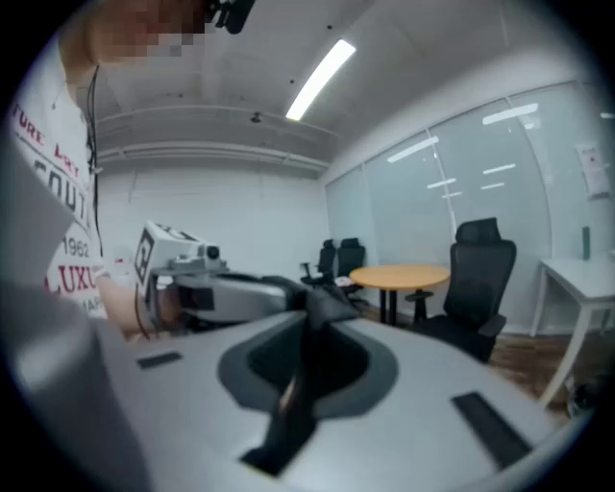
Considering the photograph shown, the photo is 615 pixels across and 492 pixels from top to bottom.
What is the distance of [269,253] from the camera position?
254.1 centimetres

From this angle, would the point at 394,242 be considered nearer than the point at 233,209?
Yes

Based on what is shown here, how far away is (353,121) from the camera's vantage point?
2.15 m

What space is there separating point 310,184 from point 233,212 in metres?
1.71

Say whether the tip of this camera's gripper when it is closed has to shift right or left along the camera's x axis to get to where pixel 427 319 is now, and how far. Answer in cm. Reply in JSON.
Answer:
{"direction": "right", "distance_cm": 87.0}

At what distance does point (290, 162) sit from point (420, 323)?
2.93 metres

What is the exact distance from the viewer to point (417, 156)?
54.78 inches

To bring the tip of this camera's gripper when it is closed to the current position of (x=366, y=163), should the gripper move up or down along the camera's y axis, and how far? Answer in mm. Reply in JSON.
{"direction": "up", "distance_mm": 1313}

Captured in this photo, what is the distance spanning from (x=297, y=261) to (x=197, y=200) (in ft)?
6.95

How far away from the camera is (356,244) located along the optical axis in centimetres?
228.7

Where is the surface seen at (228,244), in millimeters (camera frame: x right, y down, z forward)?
(-1372, 34, 2246)

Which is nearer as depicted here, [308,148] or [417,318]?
[417,318]

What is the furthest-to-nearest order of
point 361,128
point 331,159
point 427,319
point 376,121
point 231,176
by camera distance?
point 331,159 → point 231,176 → point 361,128 → point 376,121 → point 427,319

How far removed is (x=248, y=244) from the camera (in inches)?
94.23

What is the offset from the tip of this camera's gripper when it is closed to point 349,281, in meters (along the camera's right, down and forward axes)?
(0.563, 0.494, 1.873)

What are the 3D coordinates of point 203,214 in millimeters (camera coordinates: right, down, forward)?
(-1790, -466, 2092)

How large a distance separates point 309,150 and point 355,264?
2608mm

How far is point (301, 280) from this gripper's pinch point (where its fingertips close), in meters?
2.69

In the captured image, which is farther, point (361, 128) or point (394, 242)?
point (361, 128)

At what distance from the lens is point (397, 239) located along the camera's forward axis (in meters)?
1.76

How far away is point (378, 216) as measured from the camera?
2.00 metres

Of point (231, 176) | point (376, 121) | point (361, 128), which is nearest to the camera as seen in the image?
point (376, 121)

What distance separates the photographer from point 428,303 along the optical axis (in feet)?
4.63

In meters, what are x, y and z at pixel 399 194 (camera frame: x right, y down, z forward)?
(1.173, -0.632, 1.686)

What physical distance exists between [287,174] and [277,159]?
48.0 centimetres

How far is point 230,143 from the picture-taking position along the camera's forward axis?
6.082 feet

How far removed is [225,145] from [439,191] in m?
2.99
